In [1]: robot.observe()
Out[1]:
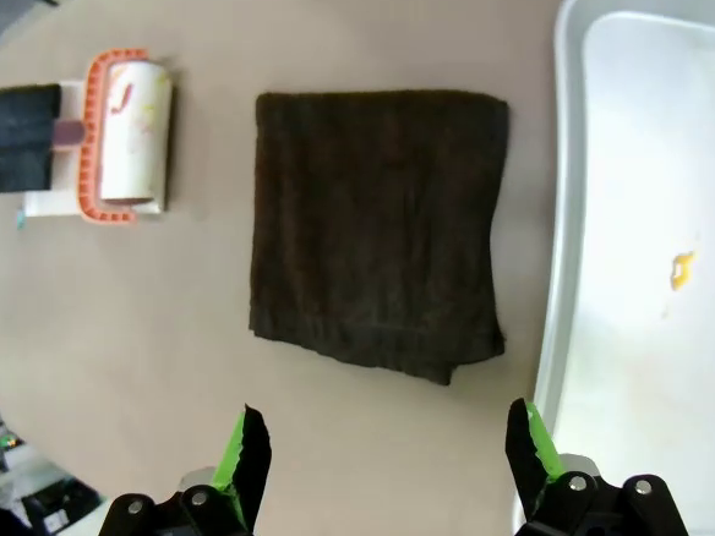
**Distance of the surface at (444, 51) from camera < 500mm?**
yes

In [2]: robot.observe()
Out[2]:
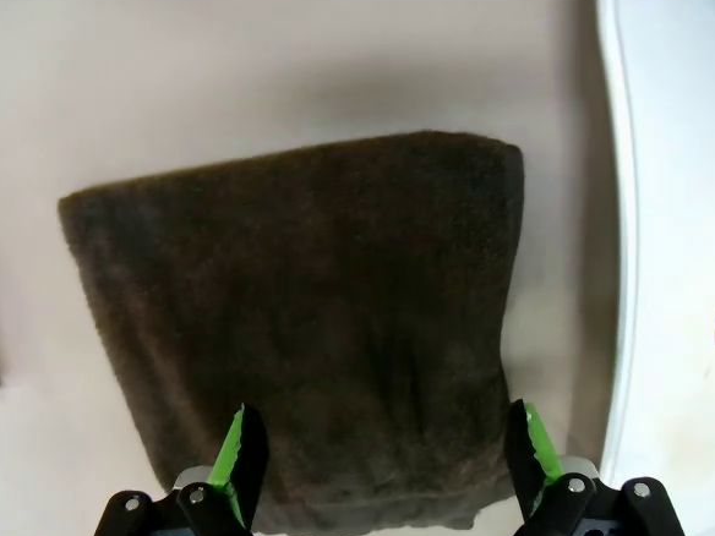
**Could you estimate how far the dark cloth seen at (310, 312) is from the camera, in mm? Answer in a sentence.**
The estimated depth of the dark cloth seen at (310, 312) from the camera is 154mm.

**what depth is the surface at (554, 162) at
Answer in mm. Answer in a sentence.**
The distance between the lens and the surface at (554, 162) is 141mm.

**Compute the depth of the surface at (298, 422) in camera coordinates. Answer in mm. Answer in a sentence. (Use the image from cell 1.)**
The picture puts the surface at (298, 422) at a depth of 305mm.

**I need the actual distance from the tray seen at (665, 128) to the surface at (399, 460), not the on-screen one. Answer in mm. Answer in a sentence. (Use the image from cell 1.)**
The segment joining the tray seen at (665, 128) and the surface at (399, 460) has a length of 264mm.

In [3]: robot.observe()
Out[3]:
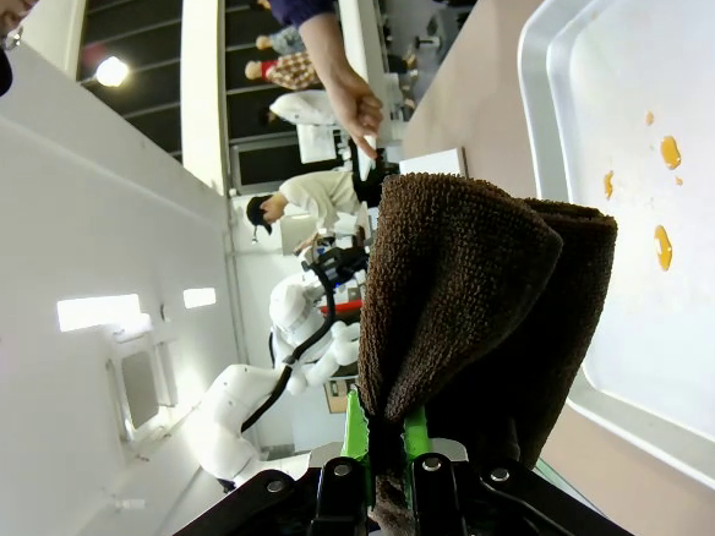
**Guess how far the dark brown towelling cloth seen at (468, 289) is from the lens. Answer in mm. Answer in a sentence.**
The estimated depth of the dark brown towelling cloth seen at (468, 289) from the camera is 112mm.

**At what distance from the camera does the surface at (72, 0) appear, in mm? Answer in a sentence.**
The surface at (72, 0) sits 3788mm from the camera.

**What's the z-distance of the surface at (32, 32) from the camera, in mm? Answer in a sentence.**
From the lens, the surface at (32, 32) is about 3109mm away.

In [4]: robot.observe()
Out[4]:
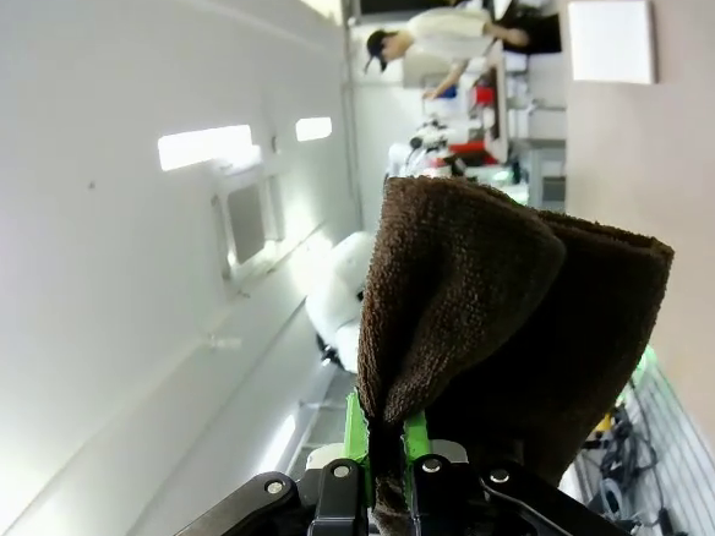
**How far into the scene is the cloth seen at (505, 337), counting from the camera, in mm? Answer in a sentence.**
In camera coordinates, the cloth seen at (505, 337) has a depth of 116mm.

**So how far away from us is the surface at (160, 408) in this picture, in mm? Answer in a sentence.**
As far as I can tell, the surface at (160, 408) is 2032mm from the camera.

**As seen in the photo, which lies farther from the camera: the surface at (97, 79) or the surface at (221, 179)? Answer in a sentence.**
From the camera's viewpoint, the farther of the surface at (97, 79) and the surface at (221, 179) is the surface at (221, 179).

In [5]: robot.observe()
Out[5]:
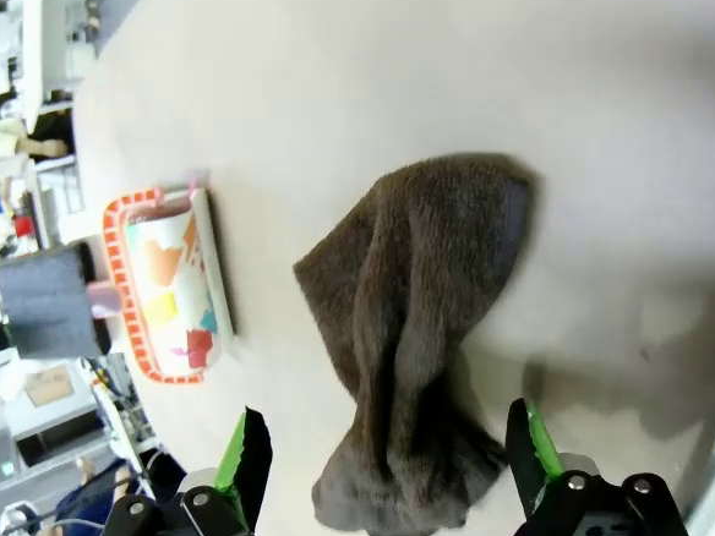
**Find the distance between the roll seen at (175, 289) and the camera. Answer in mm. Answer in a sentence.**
Measured from the camera, the roll seen at (175, 289) is 261mm away.

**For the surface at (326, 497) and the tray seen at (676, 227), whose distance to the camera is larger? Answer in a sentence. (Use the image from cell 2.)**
Of the two, the surface at (326, 497) and the tray seen at (676, 227), the farther is the surface at (326, 497).

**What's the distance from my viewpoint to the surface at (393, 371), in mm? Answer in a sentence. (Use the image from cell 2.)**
Looking through the camera, the surface at (393, 371) is about 159mm away.

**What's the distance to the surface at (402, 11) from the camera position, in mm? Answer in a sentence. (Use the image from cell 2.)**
The camera is separated from the surface at (402, 11) by 129mm.

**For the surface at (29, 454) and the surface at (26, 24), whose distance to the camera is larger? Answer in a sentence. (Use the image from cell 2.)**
Of the two, the surface at (29, 454) and the surface at (26, 24), the farther is the surface at (29, 454).

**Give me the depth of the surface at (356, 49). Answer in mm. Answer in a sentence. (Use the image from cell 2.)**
Looking through the camera, the surface at (356, 49) is about 133mm away.

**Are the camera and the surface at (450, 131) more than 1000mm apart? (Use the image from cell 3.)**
no

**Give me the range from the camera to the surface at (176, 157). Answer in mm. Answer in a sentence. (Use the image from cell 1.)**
The estimated depth of the surface at (176, 157) from the camera is 327mm.

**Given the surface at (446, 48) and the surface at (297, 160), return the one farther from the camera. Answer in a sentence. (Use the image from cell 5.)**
Seen from the camera, of the surface at (446, 48) and the surface at (297, 160) the further one is the surface at (297, 160).

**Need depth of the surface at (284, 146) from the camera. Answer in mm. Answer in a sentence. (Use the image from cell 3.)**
From the lens, the surface at (284, 146) is about 5483mm away.

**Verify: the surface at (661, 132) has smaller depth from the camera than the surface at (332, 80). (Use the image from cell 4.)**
yes

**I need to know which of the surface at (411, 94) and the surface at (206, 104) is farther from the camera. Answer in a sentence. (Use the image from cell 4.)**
For the surface at (411, 94) versus the surface at (206, 104), the deeper object is the surface at (411, 94).

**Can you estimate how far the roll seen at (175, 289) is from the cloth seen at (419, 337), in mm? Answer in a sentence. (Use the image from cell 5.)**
Taking depth into account, the cloth seen at (419, 337) and the roll seen at (175, 289) are 180mm apart.

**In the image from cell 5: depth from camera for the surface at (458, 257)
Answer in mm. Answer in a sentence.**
The distance from the camera to the surface at (458, 257) is 133mm.

